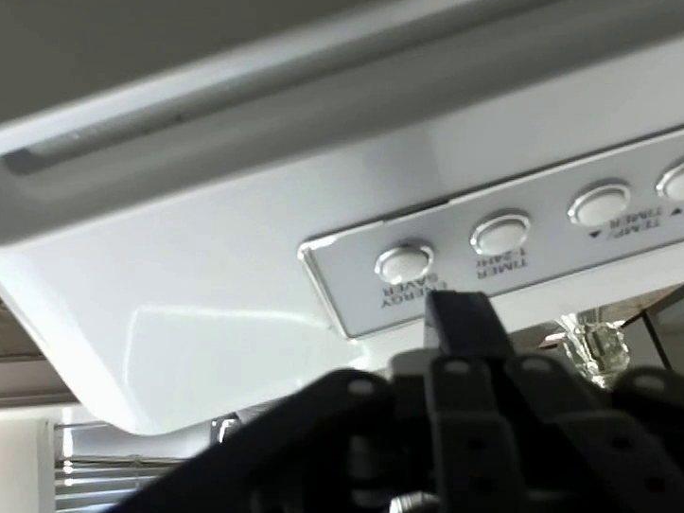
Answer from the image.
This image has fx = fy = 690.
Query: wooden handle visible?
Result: nope
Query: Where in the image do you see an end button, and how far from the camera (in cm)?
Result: <404, 264>, 17.9 centimetres
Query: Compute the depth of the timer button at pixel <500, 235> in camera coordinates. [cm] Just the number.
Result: 17.6
